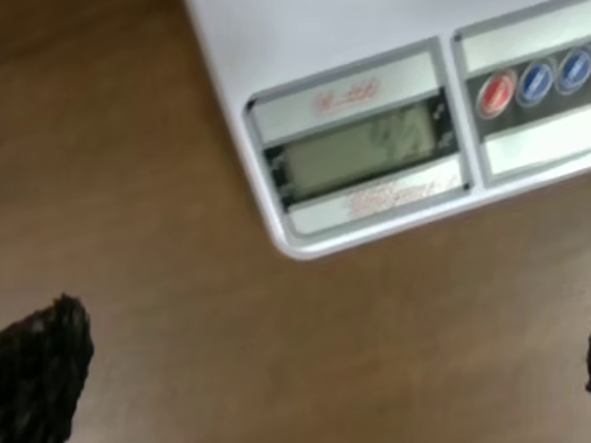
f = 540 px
side-to-side offset of the scale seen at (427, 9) from fingertips
A. 2.6 cm left
B. 2.6 cm right
B.
The scale is how far from the camera?
A. 17.7 cm
B. 32.7 cm
A.
